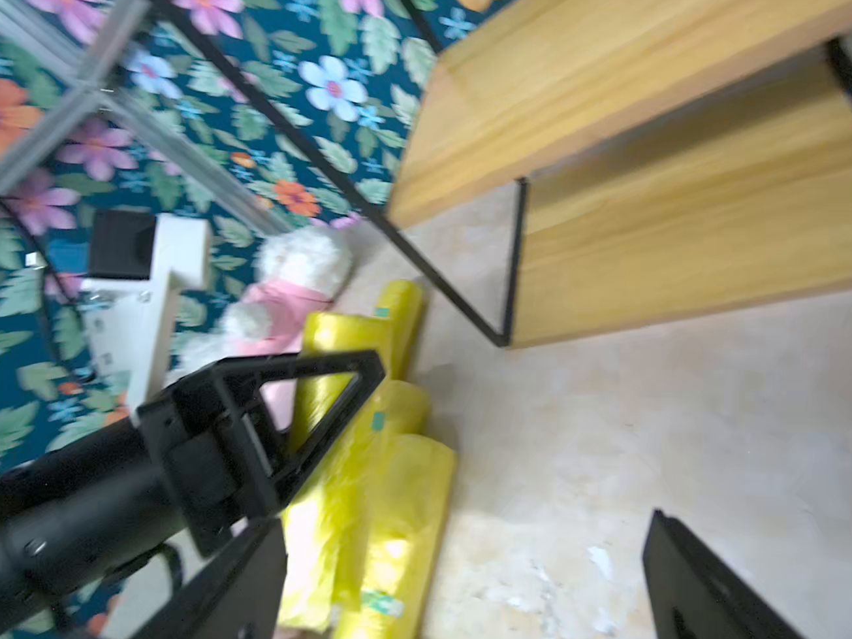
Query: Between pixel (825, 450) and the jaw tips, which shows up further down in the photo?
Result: the jaw tips
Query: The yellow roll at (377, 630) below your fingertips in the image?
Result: yes
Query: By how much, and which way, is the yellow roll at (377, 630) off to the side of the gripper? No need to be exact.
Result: left: 5 cm
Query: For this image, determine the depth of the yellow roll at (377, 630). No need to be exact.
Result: roughly 29 cm
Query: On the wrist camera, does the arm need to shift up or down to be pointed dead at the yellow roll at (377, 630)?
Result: down
